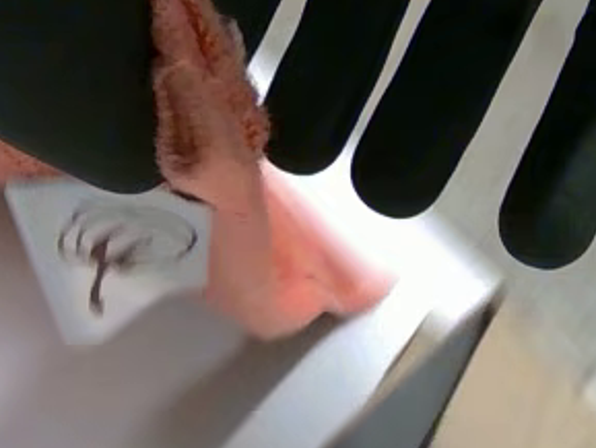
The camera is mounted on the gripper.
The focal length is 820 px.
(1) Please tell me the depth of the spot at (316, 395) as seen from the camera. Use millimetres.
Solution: 325mm
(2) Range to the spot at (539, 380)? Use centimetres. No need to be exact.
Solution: 30cm
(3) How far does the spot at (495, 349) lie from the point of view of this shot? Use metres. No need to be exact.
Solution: 0.29m
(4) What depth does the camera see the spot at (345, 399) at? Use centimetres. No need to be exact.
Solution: 33cm
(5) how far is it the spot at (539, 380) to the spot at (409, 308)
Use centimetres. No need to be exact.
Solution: 13cm
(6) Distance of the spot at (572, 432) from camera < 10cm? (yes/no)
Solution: no
